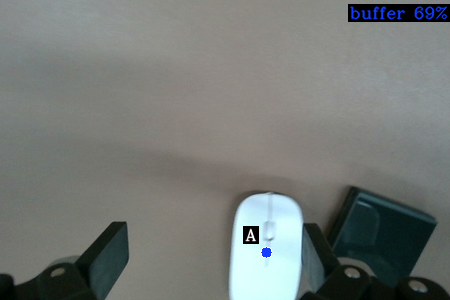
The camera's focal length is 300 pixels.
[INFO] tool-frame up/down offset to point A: 4.4 cm down.
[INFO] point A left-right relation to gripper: Right.
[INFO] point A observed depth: 23.8 cm.
